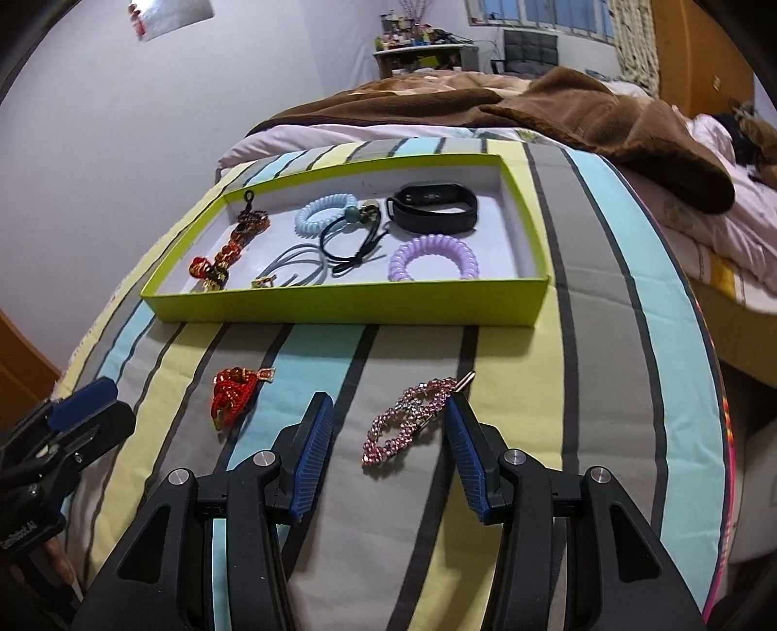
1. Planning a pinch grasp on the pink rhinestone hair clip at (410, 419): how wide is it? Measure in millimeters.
17
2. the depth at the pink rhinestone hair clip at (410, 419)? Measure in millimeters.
121
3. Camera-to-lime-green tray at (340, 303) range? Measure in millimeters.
147
